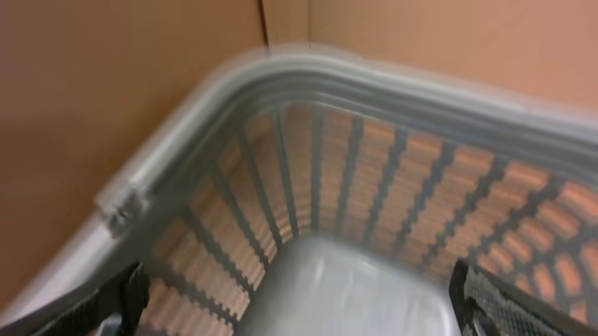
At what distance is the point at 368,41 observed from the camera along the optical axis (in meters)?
0.490

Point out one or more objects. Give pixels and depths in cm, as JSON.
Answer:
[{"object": "grey basket", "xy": [374, 78], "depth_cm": 21.3}]

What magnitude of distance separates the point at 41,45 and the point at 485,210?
0.366 m

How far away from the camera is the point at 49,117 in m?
0.245

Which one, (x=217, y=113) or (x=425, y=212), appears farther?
(x=425, y=212)

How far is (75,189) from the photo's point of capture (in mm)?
284

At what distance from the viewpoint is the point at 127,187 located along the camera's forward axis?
167 millimetres

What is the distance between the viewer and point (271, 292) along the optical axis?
0.370 metres

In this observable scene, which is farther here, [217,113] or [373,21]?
[373,21]

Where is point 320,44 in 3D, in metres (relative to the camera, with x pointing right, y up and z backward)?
(0.038, 0.223, -0.540)

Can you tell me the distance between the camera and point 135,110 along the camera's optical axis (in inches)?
12.20

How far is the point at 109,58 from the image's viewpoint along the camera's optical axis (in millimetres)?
269

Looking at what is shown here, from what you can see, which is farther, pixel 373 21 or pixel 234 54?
pixel 373 21

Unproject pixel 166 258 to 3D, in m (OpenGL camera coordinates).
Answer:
(-0.089, -0.060, -0.203)

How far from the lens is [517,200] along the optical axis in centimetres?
22.1

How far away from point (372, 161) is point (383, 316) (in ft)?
0.664

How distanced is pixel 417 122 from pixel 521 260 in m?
0.153
